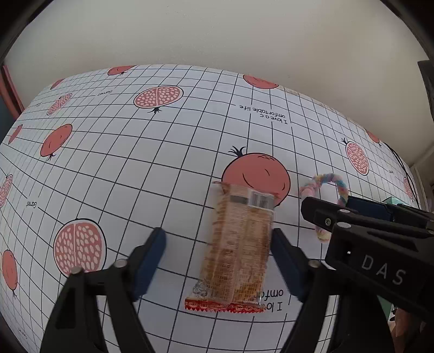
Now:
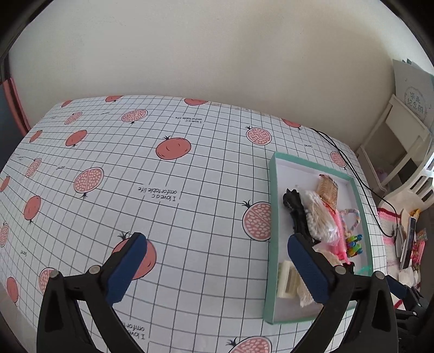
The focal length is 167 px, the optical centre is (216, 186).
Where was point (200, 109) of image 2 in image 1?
[275, 97]
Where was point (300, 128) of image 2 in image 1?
[380, 143]
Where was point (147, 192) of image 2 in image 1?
hidden
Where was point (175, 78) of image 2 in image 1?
[222, 44]
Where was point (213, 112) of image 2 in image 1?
[294, 105]
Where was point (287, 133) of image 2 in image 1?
[375, 152]
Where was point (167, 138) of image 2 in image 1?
[238, 152]
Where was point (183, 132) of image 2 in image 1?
[266, 141]
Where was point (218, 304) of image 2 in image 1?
out of view
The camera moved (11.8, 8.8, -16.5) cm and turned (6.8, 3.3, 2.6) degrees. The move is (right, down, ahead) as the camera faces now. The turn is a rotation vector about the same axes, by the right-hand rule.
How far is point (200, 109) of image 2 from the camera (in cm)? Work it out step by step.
Match in image 1: (275, 97)
Lens distortion: too large to triangulate
Estimated depth ≈ 41.7 cm
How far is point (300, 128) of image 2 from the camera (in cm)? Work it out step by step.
Match in image 1: (380, 143)
Lens distortion: too large to triangulate
Estimated depth ≈ 44.0 cm
